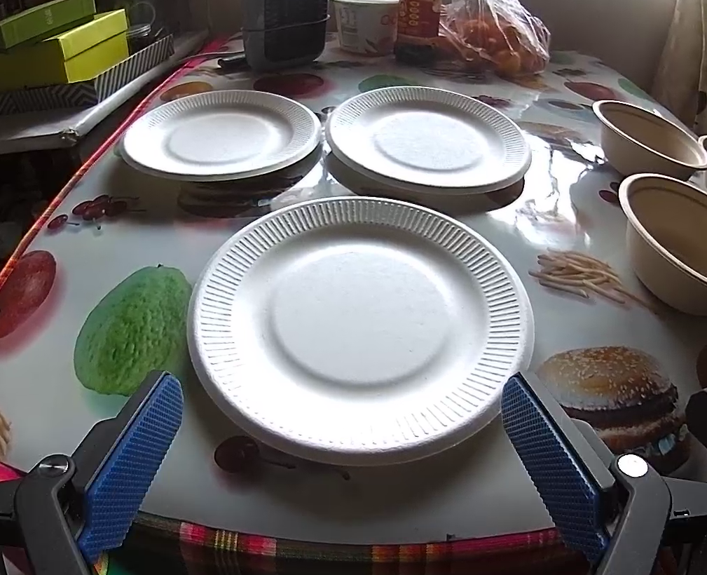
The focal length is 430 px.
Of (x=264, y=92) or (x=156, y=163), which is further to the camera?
(x=264, y=92)

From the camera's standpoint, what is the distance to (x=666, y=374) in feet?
0.64

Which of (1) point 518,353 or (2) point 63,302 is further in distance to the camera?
(2) point 63,302

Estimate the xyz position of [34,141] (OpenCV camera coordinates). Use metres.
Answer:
(-0.398, -0.175, 0.406)

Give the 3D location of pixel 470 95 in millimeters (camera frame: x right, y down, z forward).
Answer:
(140, -223, 458)

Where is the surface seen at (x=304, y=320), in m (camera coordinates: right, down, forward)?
(-0.025, 0.017, 0.221)

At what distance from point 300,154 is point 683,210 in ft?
1.02

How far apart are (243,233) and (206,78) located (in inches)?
13.62

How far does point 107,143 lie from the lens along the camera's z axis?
1.201 ft

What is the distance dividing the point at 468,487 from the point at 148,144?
0.34 metres

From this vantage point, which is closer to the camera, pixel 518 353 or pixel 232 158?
pixel 518 353

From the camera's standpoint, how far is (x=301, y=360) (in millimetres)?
204

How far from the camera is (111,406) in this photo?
0.18 m

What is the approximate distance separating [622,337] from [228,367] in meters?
0.21

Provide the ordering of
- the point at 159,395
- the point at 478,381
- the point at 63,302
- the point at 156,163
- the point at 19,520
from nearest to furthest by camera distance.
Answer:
the point at 19,520
the point at 159,395
the point at 478,381
the point at 63,302
the point at 156,163

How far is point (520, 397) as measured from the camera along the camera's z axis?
0.341 ft

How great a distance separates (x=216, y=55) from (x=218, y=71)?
0.07 m

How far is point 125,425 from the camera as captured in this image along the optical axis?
3.27 inches

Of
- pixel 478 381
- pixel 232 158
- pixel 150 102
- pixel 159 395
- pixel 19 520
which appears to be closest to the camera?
pixel 19 520

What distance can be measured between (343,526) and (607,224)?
282 millimetres

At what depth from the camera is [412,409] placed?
182 mm

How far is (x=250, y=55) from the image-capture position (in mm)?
471

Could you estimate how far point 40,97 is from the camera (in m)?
0.45
